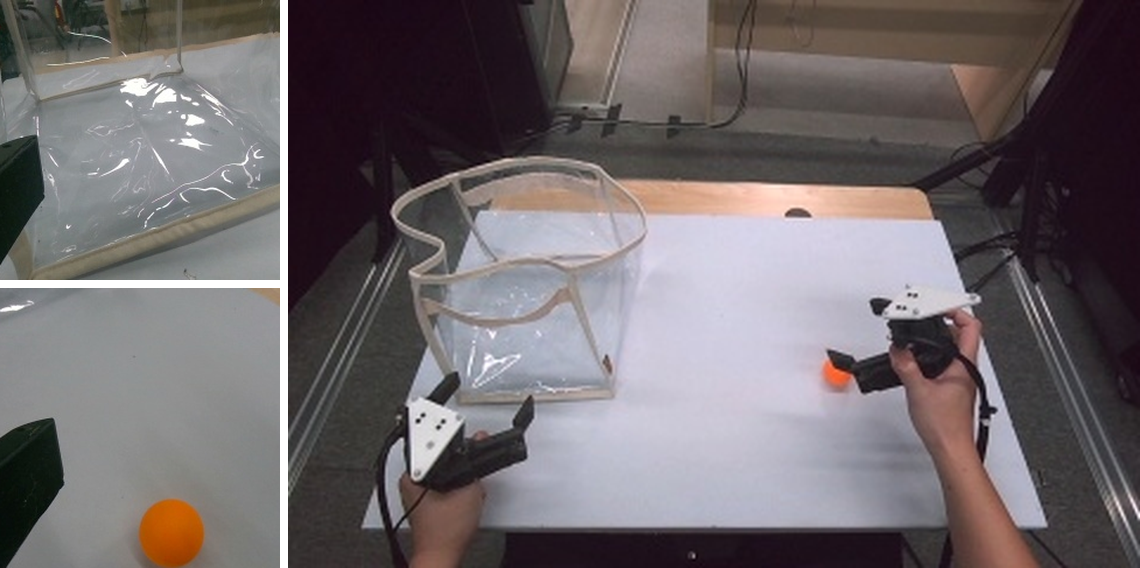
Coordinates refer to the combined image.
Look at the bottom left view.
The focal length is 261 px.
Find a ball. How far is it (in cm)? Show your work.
Pixel: (171, 532)
Edges: (138, 533), (204, 533)
Size in pixels = 204 - 138 = 66 px
Real size ~ 3.9 cm
Distance = focal length * real size / size in pixels = 261 * 3.9 / 66 = 15.4 cm
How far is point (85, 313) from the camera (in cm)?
31.2
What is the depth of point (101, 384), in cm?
25.1
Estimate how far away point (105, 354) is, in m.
0.275
